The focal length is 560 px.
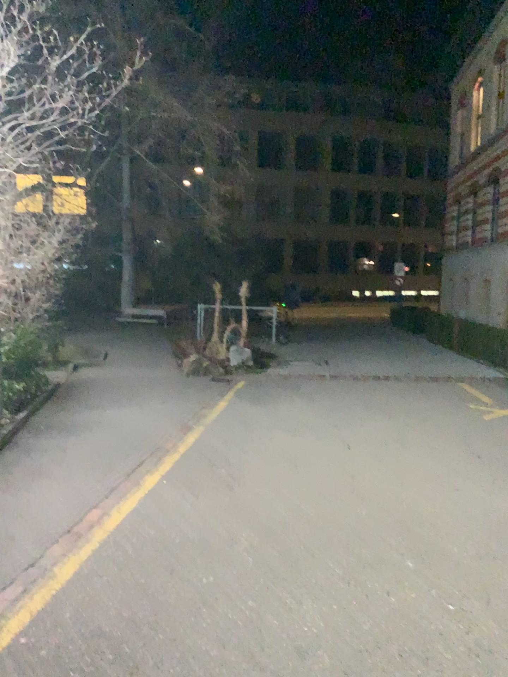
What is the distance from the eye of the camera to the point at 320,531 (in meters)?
3.79

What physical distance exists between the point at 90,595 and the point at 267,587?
3.12ft

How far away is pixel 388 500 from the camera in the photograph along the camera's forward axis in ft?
14.3

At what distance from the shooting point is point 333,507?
13.8ft

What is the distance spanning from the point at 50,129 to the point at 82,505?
113 inches

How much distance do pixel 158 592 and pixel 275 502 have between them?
146 cm

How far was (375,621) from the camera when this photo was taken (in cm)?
274

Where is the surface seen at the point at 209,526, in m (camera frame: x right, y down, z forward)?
(-0.30, 1.35, 3.90)

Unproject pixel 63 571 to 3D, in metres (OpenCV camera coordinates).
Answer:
(-1.10, 1.40, 3.27)

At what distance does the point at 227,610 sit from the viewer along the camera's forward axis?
2.84 m

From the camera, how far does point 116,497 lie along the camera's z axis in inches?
174

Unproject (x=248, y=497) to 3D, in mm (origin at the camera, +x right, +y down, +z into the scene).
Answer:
(-33, 1310, 4441)

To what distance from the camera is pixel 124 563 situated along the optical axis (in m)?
3.36

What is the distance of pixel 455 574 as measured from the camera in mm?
3195

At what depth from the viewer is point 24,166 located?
450 centimetres
